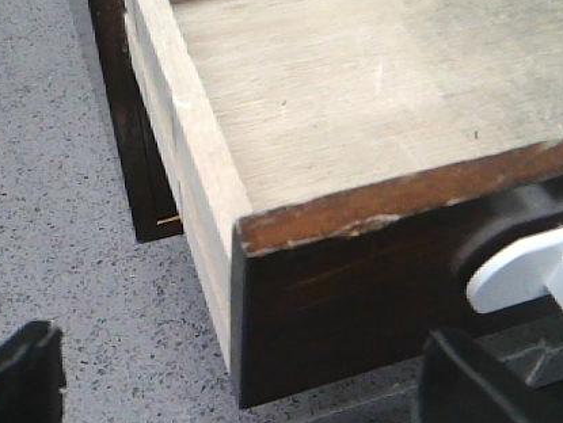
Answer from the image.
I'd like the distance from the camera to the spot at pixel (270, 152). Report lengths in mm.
Around 240 mm.
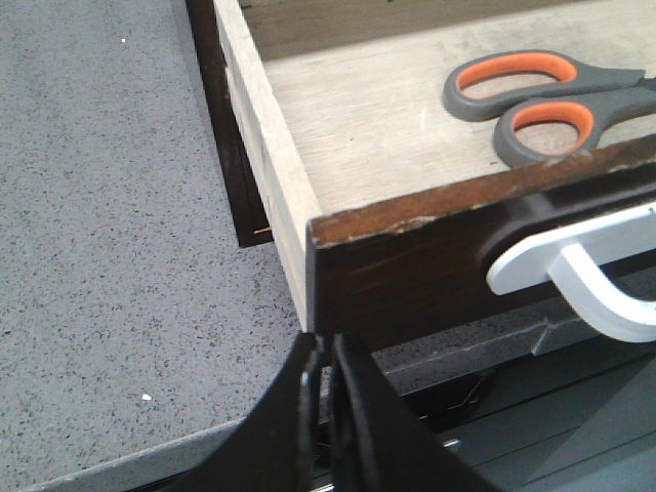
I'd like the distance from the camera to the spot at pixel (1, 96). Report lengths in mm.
Around 464 mm.
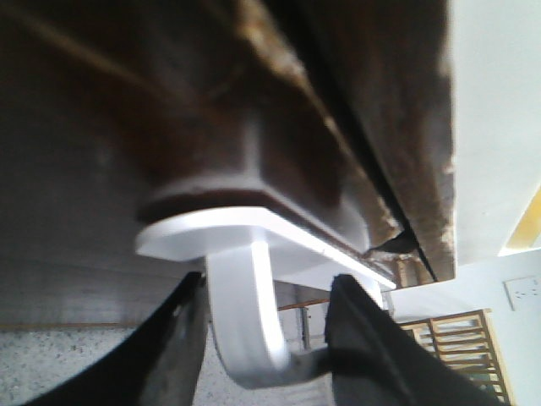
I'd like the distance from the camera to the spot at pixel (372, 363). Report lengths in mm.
Around 79 mm.
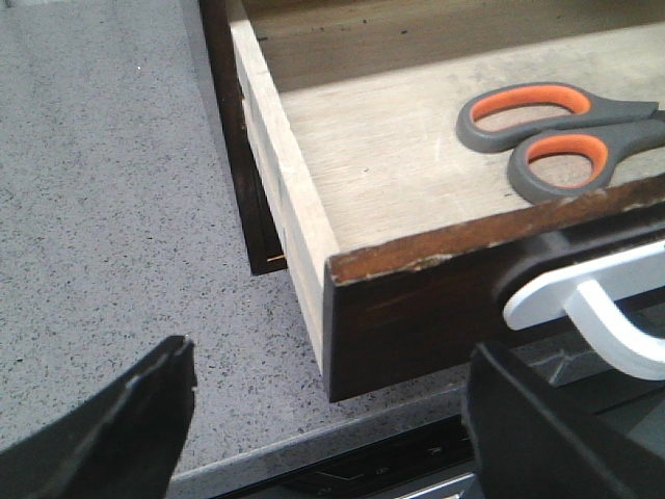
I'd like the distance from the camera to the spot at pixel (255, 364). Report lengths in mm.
Around 311 mm.
